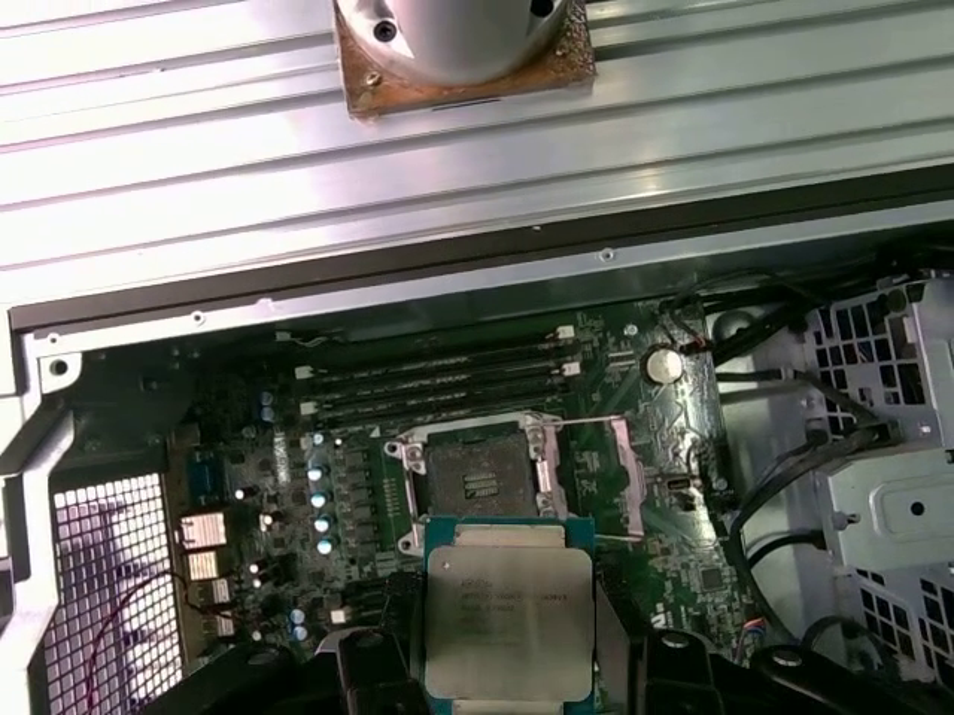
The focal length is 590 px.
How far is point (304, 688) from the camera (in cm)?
9.9
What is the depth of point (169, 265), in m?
0.369
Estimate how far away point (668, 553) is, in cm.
33.4
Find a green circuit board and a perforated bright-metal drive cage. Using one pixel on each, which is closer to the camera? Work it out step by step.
Green circuit board: pixel (322, 402), depth ≈ 33.9 cm
Perforated bright-metal drive cage: pixel (114, 544), depth ≈ 26.2 cm
Depths: 26.2 < 33.9
Answer: perforated bright-metal drive cage
